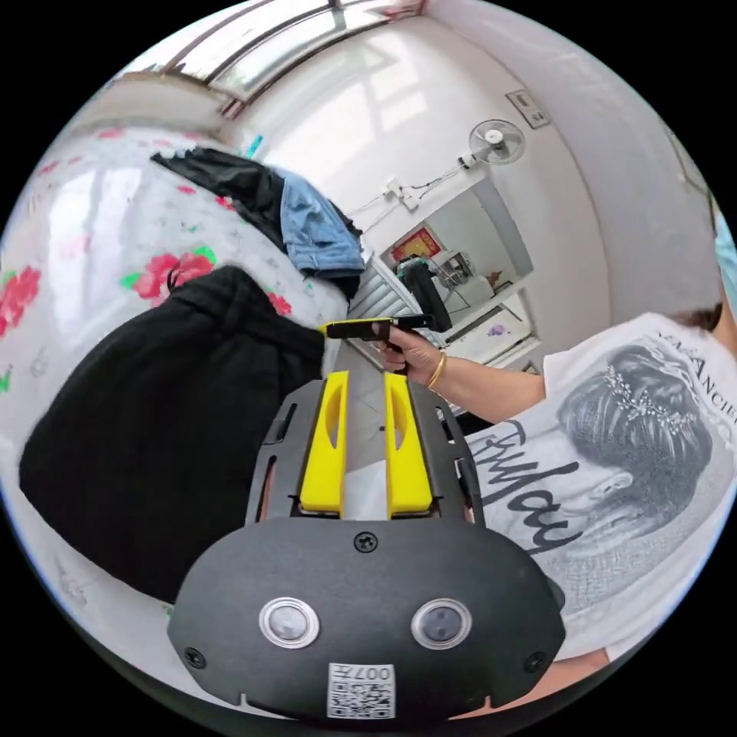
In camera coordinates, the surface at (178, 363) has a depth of twenty centimetres.
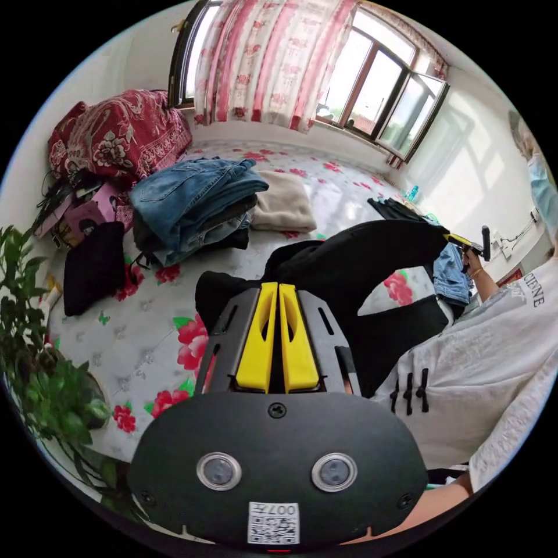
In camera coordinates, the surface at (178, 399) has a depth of twenty-six centimetres.
